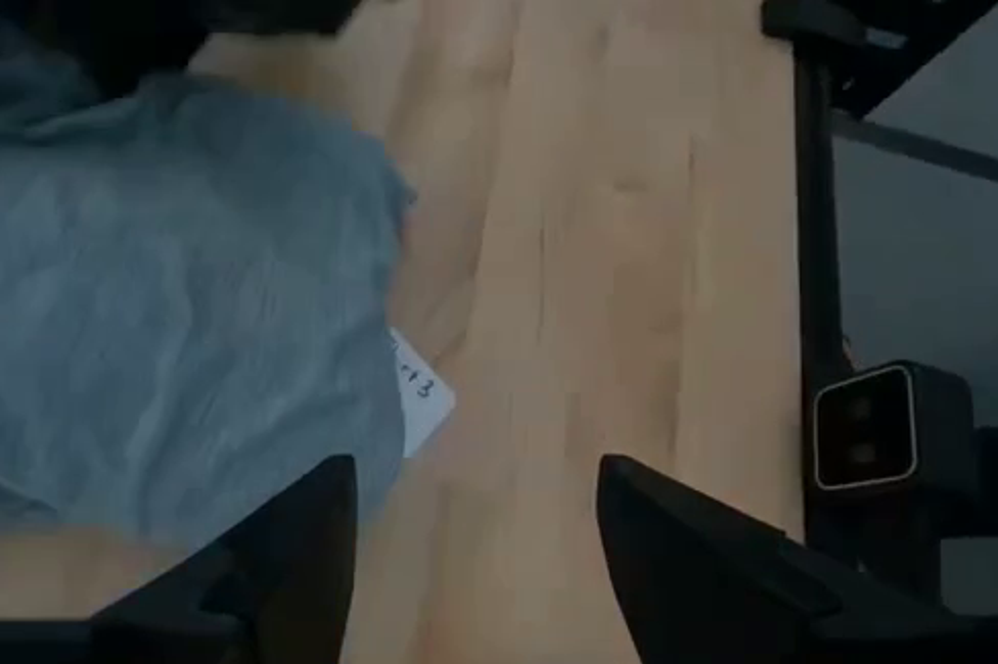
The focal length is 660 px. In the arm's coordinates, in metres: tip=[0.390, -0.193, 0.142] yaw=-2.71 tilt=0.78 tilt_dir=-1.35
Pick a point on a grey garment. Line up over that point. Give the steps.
Grey garment: pixel (78, 272)
Where the gripper would land: (375, 581)
Error right in the picture ≈ -0.104 m
Error up in the picture ≈ 0.087 m
Picture right, in the arm's axes = (cos(yaw), sin(yaw)) = (cos(-2.71), sin(-2.71)) = (-0.908, -0.418)
Picture up, in the arm's axes = (-sin(yaw), cos(yaw)) = (0.418, -0.908)
Move = error right × picture right + error up × picture up = -0.104 × (-0.908, -0.418) + 0.087 × (0.418, -0.908) = (0.131, -0.036) m
Target = tip + move = (0.390, -0.193) + (0.131, -0.036) = (0.521, -0.229) m
Length of the move = √(0.131² + (-0.036)²) = 0.136 m
Lined up to begin with (within 0.02 m)? 0.136 ≥ 0.02, so no
